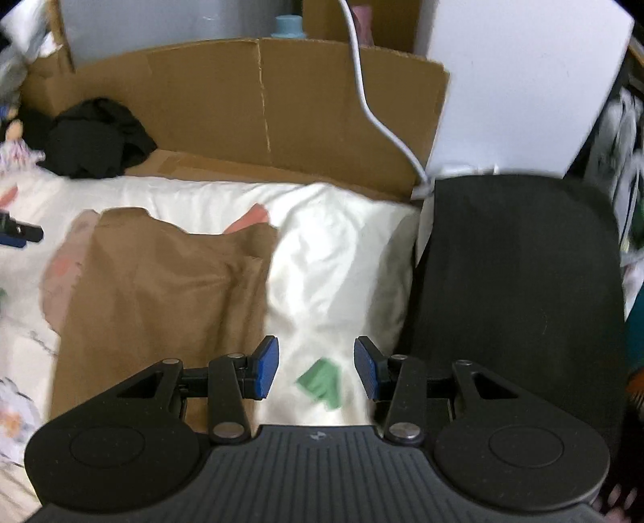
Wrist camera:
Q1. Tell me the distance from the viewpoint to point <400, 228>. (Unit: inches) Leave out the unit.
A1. 14.3

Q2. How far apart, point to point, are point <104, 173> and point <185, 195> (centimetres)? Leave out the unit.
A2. 20.9

